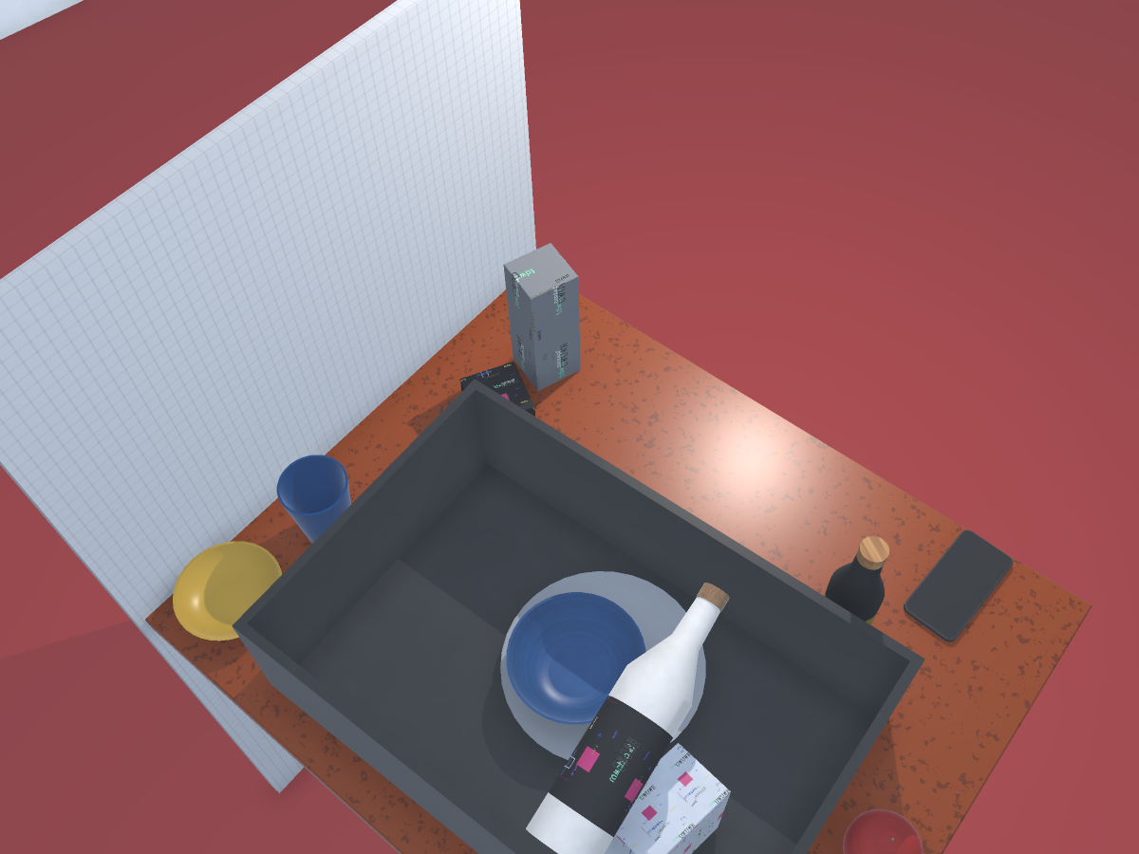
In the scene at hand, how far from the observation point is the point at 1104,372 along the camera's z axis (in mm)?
2435

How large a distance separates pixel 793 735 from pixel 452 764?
388mm

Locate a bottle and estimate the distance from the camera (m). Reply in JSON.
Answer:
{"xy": [626, 738], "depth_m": 1.069}

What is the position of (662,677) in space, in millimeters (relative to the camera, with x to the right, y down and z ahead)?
(92, 245, 1090)

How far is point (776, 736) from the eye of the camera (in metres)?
1.263

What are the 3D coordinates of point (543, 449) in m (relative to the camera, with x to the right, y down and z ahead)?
(-0.031, 0.027, 1.335)

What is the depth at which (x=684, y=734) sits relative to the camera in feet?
4.156

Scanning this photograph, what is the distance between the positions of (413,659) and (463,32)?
72.8cm

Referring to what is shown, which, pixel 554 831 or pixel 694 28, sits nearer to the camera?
pixel 554 831

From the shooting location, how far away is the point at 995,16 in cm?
312.7

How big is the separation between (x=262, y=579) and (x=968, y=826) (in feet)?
4.226

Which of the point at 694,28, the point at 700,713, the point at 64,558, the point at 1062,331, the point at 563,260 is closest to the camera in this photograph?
the point at 700,713

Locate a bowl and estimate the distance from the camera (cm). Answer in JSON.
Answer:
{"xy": [570, 655], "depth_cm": 131.5}

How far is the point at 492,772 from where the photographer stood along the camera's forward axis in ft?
4.092

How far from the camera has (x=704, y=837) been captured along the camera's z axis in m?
1.183

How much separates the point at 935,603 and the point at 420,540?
63.9cm

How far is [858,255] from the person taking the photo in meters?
2.639

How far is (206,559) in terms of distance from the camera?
4.535 ft

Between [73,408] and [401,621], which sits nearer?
[73,408]
